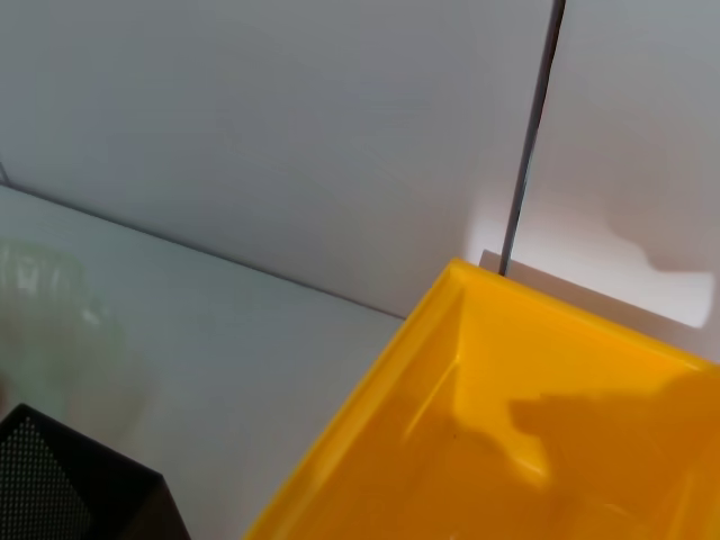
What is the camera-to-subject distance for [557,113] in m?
0.310

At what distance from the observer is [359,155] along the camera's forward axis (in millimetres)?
374

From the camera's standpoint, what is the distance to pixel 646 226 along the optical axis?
1.085 feet

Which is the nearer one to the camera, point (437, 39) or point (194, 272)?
point (437, 39)

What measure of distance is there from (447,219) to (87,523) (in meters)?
0.239

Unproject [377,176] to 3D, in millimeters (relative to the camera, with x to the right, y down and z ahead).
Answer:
(6, -53, 378)

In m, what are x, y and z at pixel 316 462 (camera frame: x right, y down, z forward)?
(-0.018, 0.069, 0.245)

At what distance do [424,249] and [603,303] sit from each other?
10.4 cm

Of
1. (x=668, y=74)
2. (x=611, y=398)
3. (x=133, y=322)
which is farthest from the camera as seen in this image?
(x=133, y=322)

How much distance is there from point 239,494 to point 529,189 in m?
0.219

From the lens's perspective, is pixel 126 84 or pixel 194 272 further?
pixel 194 272

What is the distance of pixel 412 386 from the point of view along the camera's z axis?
0.981 ft

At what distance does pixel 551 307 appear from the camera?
305 mm

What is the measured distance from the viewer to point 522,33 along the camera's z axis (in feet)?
0.953

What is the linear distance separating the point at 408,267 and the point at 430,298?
0.367ft

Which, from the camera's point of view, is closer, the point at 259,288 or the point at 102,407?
the point at 102,407

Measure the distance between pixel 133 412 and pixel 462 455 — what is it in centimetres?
19.1

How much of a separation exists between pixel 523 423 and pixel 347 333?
0.431ft

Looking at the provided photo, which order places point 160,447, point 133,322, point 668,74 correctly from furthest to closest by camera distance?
point 133,322
point 160,447
point 668,74

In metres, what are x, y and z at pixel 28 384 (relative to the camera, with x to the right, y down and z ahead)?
(-0.202, 0.067, 0.411)

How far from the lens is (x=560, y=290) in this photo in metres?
0.384

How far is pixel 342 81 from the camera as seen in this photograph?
13.59 inches

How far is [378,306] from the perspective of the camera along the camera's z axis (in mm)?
457
